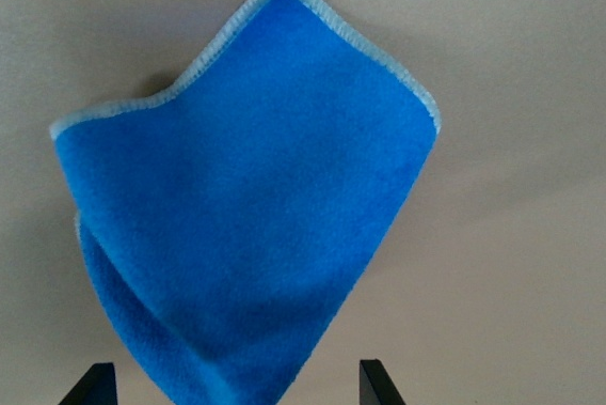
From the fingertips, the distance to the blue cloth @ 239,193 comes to 6.9 cm.
